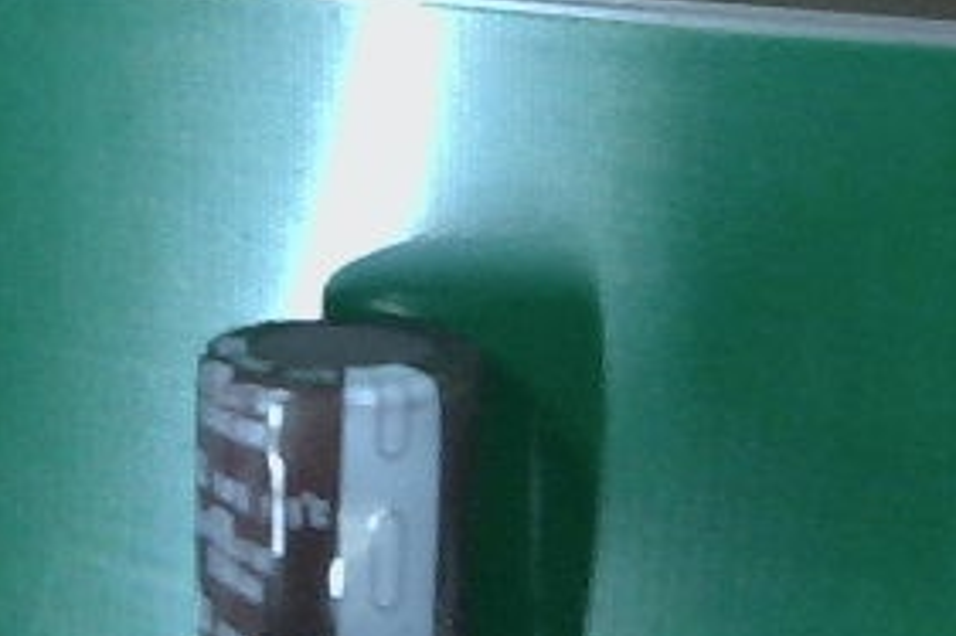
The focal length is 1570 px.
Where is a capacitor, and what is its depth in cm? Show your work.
Position in the image: (328, 423)
Opposite edges: (202, 591), (457, 591)
Size in the image = 457 − 202 = 255 px
Real size ≈ 2.7 cm
Distance from the camera = focal length × real size / size in the image = 1570 × 2.7 / 255 = 16.6 cm
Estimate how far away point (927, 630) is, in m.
0.158
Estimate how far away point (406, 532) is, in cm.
15.7
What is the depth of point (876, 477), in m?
0.158
